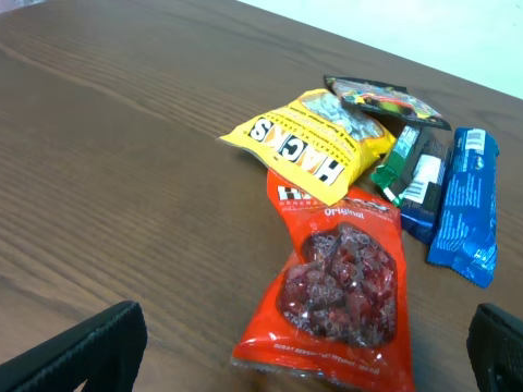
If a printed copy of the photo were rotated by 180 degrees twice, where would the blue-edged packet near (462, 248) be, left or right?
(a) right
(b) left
a
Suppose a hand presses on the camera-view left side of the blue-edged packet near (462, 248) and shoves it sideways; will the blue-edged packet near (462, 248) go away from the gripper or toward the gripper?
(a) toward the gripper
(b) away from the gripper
b
